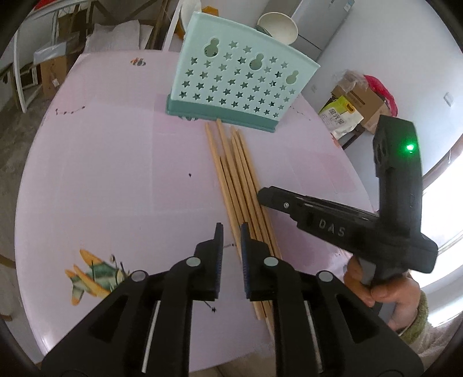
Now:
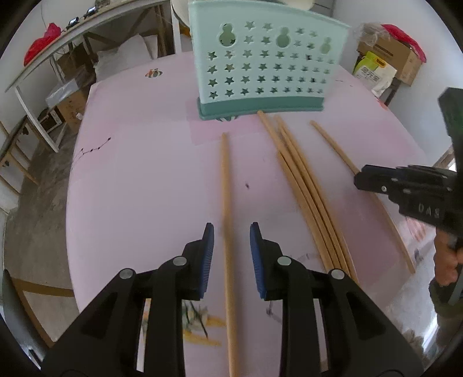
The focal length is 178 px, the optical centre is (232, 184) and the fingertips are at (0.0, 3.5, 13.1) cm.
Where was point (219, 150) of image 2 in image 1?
[173, 144]
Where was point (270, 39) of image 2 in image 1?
[246, 60]
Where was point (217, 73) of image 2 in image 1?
[192, 77]
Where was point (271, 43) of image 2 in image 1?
[245, 64]
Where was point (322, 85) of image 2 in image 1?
[279, 111]
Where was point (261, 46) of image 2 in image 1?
[236, 64]
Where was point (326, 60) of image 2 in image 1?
[288, 89]
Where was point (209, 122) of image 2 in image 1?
[171, 117]
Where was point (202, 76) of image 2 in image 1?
[179, 76]
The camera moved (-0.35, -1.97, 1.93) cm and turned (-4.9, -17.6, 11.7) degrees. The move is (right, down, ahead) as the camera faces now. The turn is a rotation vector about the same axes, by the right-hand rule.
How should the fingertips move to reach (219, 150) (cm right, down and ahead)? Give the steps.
In image 1: (173, 144)
Lens distortion: too large to triangulate
Depth ≈ 18.0 cm
Right of the camera = (x - centre x) × depth / focal length = (219 - 232) × 18.0 / 178 = -1.3 cm
Down from the camera = (y - centre y) × depth / focal length = (150 - 184) × 18.0 / 178 = -3.4 cm
Offset = (right, down, depth) - fingertips = (-1.3, -3.4, 18.0) - (0.0, 3.5, 13.1) = (-1.3, -6.9, 4.9) cm
If I closed now, would that point be between the fingertips? no
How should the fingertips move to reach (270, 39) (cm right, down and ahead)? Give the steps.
In image 1: (246, 60)
Lens distortion: too large to triangulate
Depth ≈ 13.1 cm
Right of the camera ≈ 3.8 cm
Down from the camera ≈ -14.5 cm
Offset = (right, down, depth) - fingertips = (3.8, -14.5, 13.1) - (0.0, 3.5, 13.1) = (3.8, -18.0, 0.0) cm
If I closed now, would that point be between the fingertips? no
